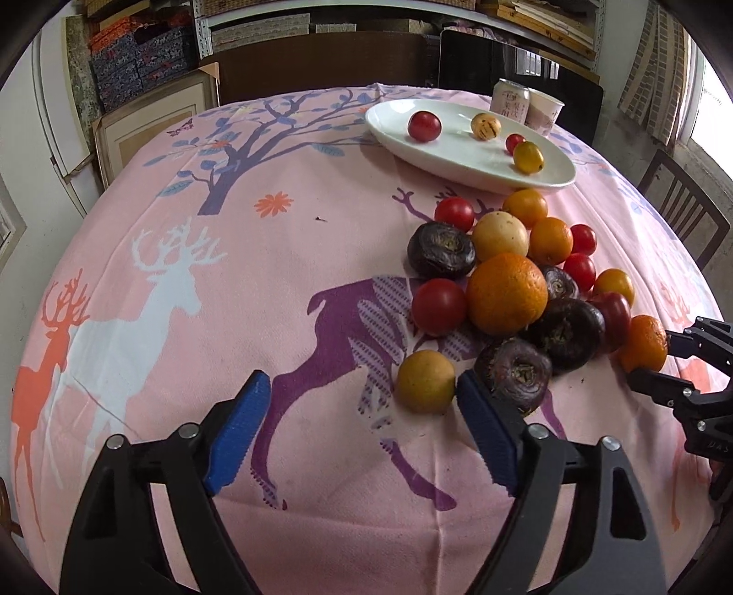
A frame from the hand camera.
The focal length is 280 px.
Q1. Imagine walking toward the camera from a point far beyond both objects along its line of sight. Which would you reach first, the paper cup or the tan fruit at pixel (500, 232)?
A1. the paper cup

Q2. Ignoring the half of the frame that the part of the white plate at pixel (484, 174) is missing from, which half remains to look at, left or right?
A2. right

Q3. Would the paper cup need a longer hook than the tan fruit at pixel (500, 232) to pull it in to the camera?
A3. yes

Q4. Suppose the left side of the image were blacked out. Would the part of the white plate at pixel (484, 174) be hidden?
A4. no

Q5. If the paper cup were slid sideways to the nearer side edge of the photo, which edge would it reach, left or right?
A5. right

